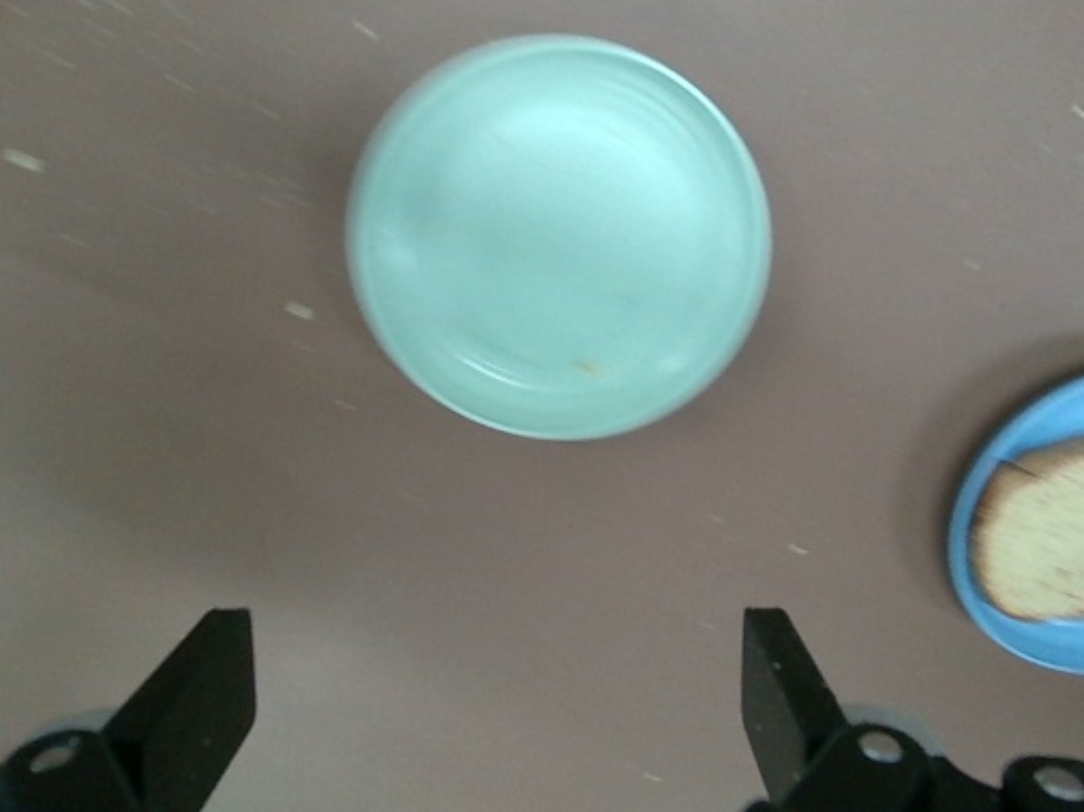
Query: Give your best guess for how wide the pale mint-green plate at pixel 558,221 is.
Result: Around 20.6 centimetres across.
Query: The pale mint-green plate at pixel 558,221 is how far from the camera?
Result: The camera is 41.7 centimetres from the pale mint-green plate at pixel 558,221.
